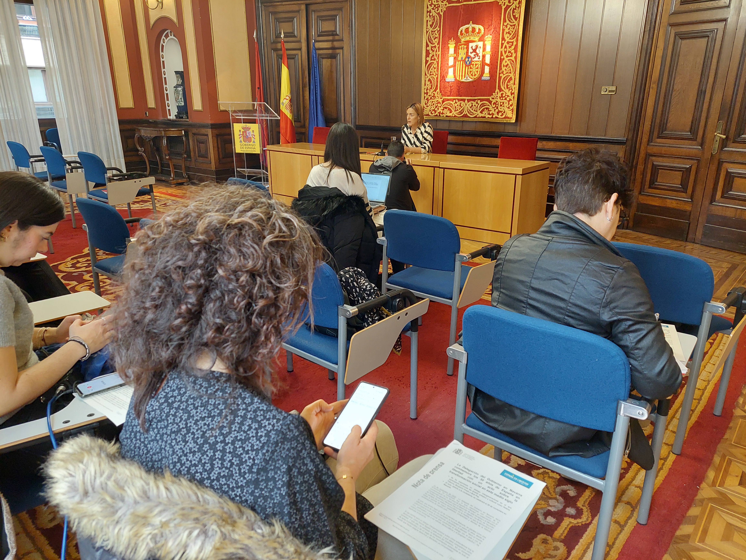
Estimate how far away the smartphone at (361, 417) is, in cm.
107.3
